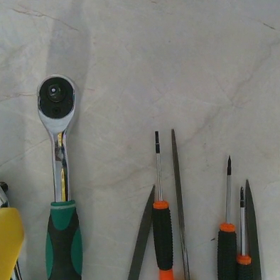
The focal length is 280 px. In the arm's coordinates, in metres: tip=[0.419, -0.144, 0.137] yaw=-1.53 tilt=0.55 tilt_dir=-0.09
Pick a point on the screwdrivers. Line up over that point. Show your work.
Screwdrivers: at (162, 231)
Going straight down, the gripper lands at: (149, 180)
Offset right in the image ≈ 0.009 m
Offset up in the image ≈ -0.034 m
Image right, in the arm's axes = (cos(yaw), sin(yaw)) = (cos(-1.53), sin(-1.53)) = (0.041, -0.999)
Image up, in the arm's axes = (-sin(yaw), cos(yaw)) = (0.999, 0.041)
Move = offset right · image right + offset up · image up = 0.009 · (0.041, -0.999) + (-0.034) · (0.999, 0.041) = (-0.034, -0.010) m
New position = tip + move = (0.419, -0.144) + (-0.034, -0.010) = (0.385, -0.154) m
Length of the move = √((-0.034)² + (-0.010)²) = 0.035 m
Already lined up (within 0.02 m)? 0.035 ≥ 0.02, so no
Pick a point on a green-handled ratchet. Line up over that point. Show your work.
Green-handled ratchet: at (59, 160)
Going straight down, the gripper lands at: (149, 180)
Offset right in the image ≈ -0.063 m
Offset up in the image ≈ 0.017 m
Image right, in the arm's axes = (cos(yaw), sin(yaw)) = (cos(-1.53), sin(-1.53)) = (0.041, -0.999)
Image up, in the arm's axes = (-sin(yaw), cos(yaw)) = (0.999, 0.041)
Move = offset right · image right + offset up · image up = -0.063 · (0.041, -0.999) + 0.017 · (0.999, 0.041) = (0.014, 0.064) m
New position = tip + move = (0.419, -0.144) + (0.014, 0.064) = (0.433, -0.080) m
Length of the move = √(0.014² + 0.064²) = 0.066 m
Already lined up (within 0.02 m)? 0.066 ≥ 0.02, so no
